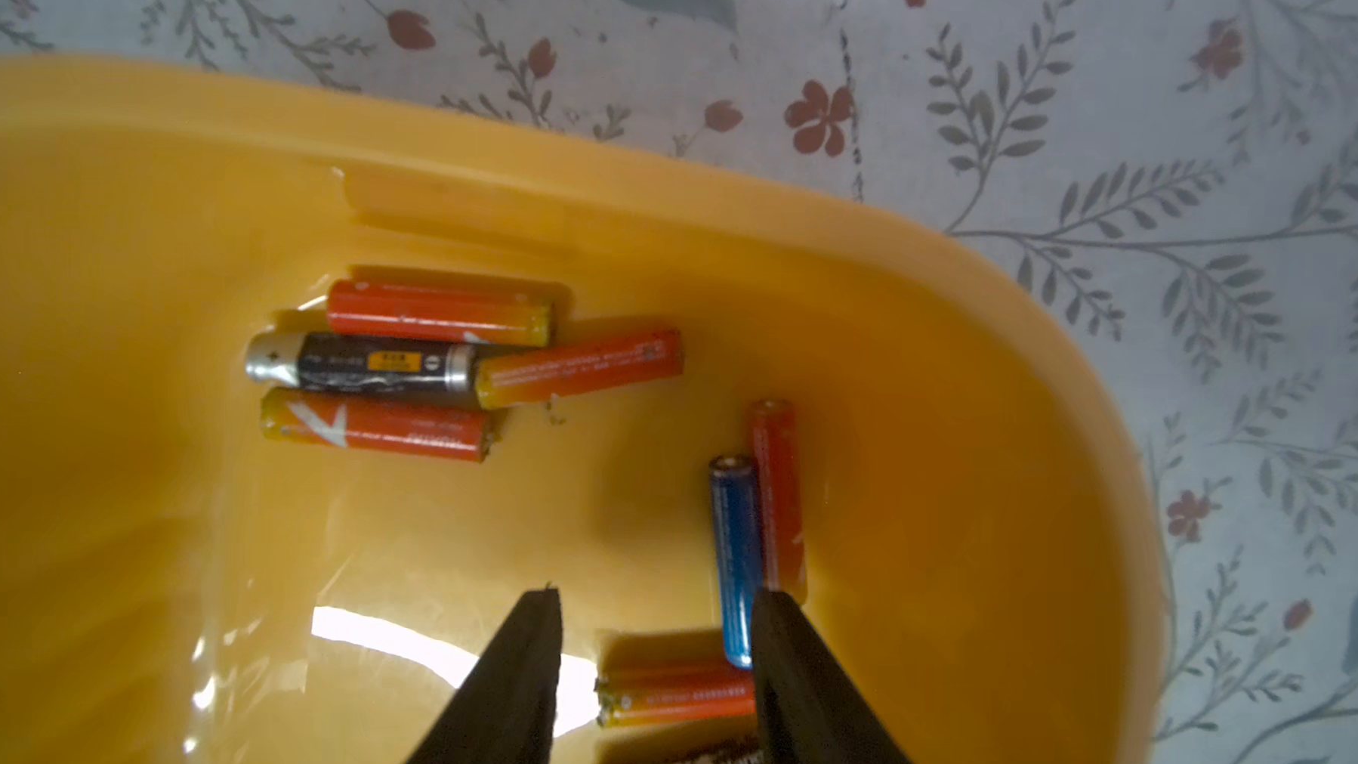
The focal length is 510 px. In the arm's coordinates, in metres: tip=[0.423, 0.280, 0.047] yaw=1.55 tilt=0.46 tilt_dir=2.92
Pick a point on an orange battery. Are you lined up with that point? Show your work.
Orange battery: pixel (673, 695)
Going straight down, the gripper lands at: (646, 562)
Offset right in the picture ≈ 0.006 m
Offset up in the picture ≈ -0.026 m
Picture right, in the arm's axes = (cos(yaw), sin(yaw)) = (cos(1.55), sin(1.55)) = (0.021, 1.000)
Picture up, in the arm's axes = (-sin(yaw), cos(yaw)) = (-1.000, 0.021)
Move = offset right × picture right + offset up × picture up = 0.006 × (0.021, 1.000) + (-0.026) × (-1.000, 0.021) = (0.026, 0.005) m
New position = tip + move = (0.423, 0.280) + (0.026, 0.005) = (0.449, 0.285) m
Distance to move = √(0.026² + 0.005²) = 0.026 m
Lined up (within 0.02 m)? 0.026 ≥ 0.02, so no
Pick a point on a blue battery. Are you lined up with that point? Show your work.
Blue battery: pixel (734, 558)
Going straight down, the gripper lands at: (646, 562)
Offset right in the picture ≈ 0.019 m
Offset up in the picture ≈ 0.004 m
Picture right, in the arm's axes = (cos(yaw), sin(yaw)) = (cos(1.55), sin(1.55)) = (0.021, 1.000)
Picture up, in the arm's axes = (-sin(yaw), cos(yaw)) = (-1.000, 0.021)
Move = offset right × picture right + offset up × picture up = 0.019 × (0.021, 1.000) + 0.004 × (-1.000, 0.021) = (-0.004, 0.019) m
New position = tip + move = (0.423, 0.280) + (-0.004, 0.019) = (0.419, 0.299) m
Distance to move = √((-0.004)² + 0.019²) = 0.019 m
Lined up (within 0.02 m)? 0.019 < 0.02, so yes
